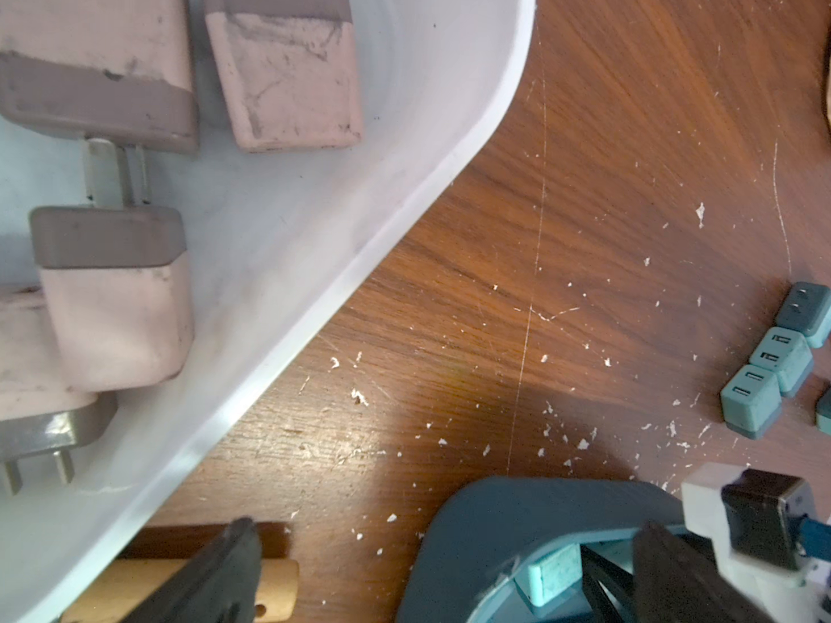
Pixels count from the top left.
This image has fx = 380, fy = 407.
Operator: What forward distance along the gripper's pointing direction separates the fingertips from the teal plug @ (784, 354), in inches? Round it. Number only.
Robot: 8
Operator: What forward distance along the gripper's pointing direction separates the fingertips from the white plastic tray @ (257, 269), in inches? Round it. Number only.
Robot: 3
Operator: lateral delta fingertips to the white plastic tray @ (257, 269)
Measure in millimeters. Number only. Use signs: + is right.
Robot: -69
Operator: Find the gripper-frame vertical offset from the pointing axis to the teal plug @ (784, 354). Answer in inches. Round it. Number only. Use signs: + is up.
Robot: -4
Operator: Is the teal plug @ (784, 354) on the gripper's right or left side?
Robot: right
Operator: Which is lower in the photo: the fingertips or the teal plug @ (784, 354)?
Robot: the fingertips
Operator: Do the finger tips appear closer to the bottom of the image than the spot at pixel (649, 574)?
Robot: no
